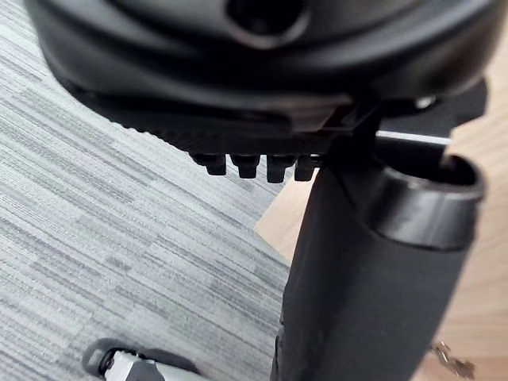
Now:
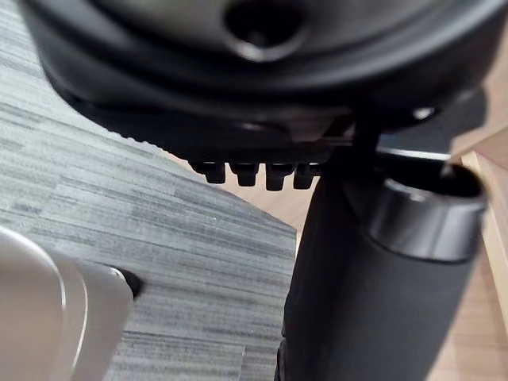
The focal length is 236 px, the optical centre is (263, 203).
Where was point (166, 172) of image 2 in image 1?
[250, 246]
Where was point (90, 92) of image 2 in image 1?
on the gripper
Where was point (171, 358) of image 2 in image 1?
out of view
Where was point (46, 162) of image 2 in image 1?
[148, 218]
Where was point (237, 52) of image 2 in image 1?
moved
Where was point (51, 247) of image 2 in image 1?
[128, 311]
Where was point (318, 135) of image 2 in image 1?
on the gripper
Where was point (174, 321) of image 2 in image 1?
out of view
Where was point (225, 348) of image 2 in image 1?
out of view
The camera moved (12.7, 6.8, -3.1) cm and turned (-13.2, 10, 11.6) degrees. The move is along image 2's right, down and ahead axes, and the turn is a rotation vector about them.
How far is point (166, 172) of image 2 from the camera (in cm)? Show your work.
In image 1: (250, 246)
Lens distortion: small
Corrected for the turn = (250, 246) rotated by (13.2, -10, -11.6) degrees = (212, 198)
Parallax in x = 212 - 166 = 46 px
Pixels from centre = 212 - 263 = -51 px
Depth = (focal length × move right - pixels from centre × move ahead) / parallax = (236 × 12.7 - (-51) × (-3.1)) / 46 = (2997.2 - 158.1) / 46 = 2839.1 / 46 = 61.7 cm
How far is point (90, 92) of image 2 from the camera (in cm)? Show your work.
In image 1: it moves with the camera, so can't triangulate
Depth by eye ≈ 4.7 cm
